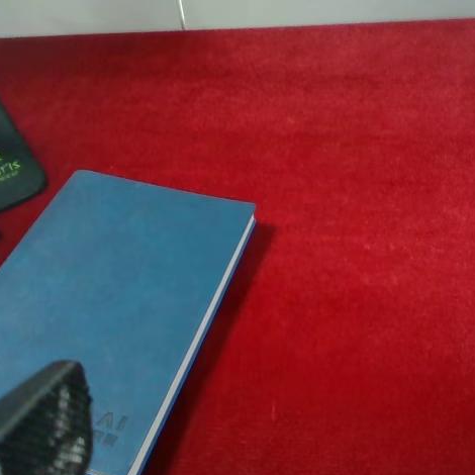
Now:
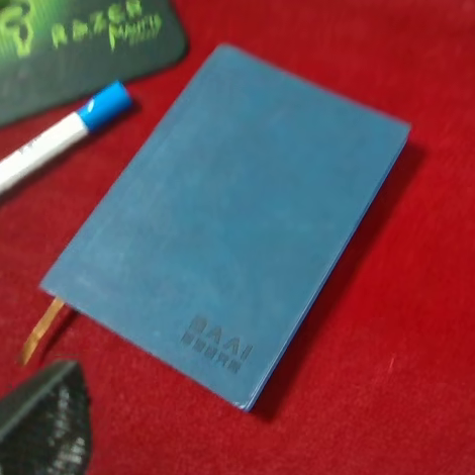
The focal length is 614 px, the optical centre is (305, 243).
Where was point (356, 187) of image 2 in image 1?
[214, 260]
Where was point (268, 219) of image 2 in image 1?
[134, 301]
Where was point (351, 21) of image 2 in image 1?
[194, 143]
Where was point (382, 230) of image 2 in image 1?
[246, 297]
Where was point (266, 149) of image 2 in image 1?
[126, 244]
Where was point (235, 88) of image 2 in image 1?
[93, 201]
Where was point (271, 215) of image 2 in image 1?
[137, 297]
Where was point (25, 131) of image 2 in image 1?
out of view
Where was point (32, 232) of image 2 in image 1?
out of view
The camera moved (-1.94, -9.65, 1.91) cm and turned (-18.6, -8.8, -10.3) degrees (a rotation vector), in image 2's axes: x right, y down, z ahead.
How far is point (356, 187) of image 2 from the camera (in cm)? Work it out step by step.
Same point in image 1: (214, 260)
Lens distortion: small
Without the rotation = (214, 260) rotated by (18.6, 8.8, 10.3) degrees = (324, 48)
Parallax in y = 48 - 187 = -139 px
Pixels from centre = 48 - 243 = -195 px
Depth = (focal length * move down - pixels from centre * move ahead) / parallax = (614 * (-9.65) - (-195) * 1.91) / (-139) = (-5925.1 - (-372.45)) / (-139) = -5552.65 / (-139) = 39.9 cm
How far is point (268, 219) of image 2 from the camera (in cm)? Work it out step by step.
Same point in image 1: (134, 301)
Lens distortion: small
Without the rotation = (134, 301) rotated by (18.6, 8.8, 10.3) degrees = (240, 77)
Parallax in y = 77 - 219 = -142 px
Pixels from centre = 77 - 243 = -166 px
Depth = (focal length * move down - pixels from centre * move ahead) / parallax = (614 * (-9.65) - (-166) * 1.91) / (-142) = (-5925.1 - (-317.06)) / (-142) = -5608.04 / (-142) = 39.5 cm
